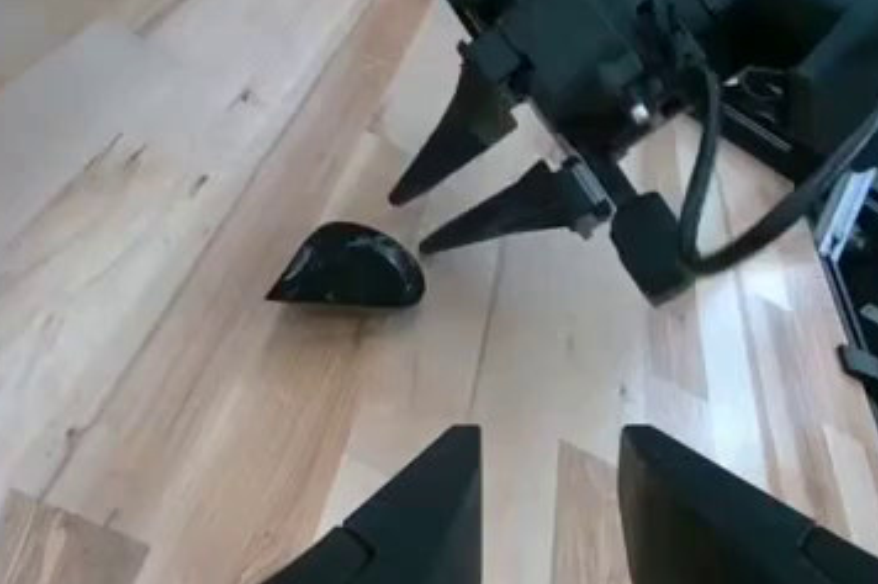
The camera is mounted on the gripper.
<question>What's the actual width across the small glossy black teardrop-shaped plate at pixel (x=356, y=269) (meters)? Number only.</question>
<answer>0.034</answer>
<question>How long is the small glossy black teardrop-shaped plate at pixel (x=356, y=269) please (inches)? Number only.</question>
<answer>2.1</answer>
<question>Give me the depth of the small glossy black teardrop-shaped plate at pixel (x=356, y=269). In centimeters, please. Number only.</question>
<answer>31.6</answer>
